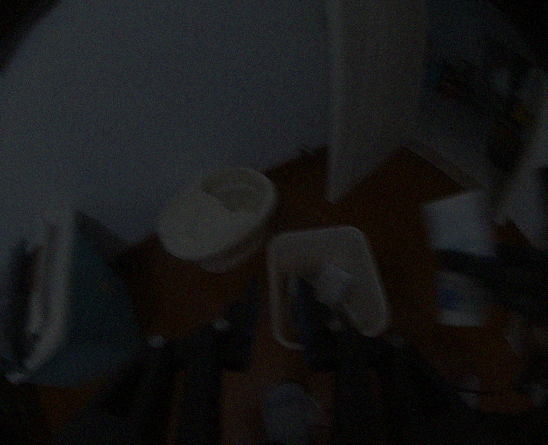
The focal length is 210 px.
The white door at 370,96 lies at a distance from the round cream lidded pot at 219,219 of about 25.4 inches.
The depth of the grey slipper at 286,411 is 14.6 inches.
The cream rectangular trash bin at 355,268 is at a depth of 18.5 inches.
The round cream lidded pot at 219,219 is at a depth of 22.7 inches.
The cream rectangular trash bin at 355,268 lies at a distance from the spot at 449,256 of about 13.5 inches.
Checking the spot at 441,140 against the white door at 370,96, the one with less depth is the white door at 370,96.
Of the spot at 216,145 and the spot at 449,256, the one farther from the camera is the spot at 216,145.
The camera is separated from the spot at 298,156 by 36.4 inches.
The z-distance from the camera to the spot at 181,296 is 25.8 inches.
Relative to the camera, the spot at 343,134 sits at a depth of 23.1 inches.
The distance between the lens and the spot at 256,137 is 29.7 inches.
